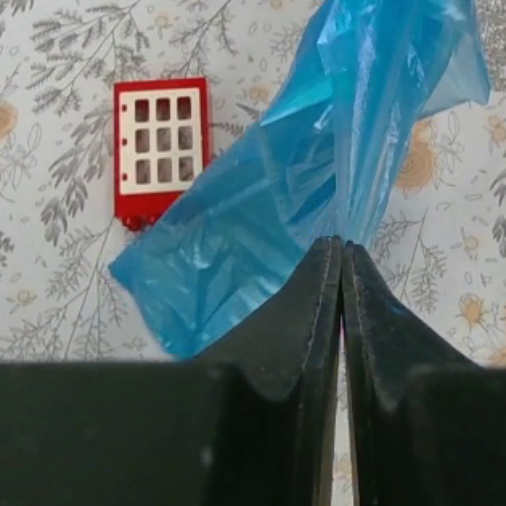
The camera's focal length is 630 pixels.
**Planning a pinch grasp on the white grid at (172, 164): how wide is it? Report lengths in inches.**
About 2.2 inches across.

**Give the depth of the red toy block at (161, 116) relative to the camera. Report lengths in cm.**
Approximately 43.6 centimetres.

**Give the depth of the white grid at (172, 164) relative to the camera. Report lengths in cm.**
It's roughly 42.2 centimetres from the lens.

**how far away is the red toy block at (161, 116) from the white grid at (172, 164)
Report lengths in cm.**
Around 3.8 centimetres, point to point.

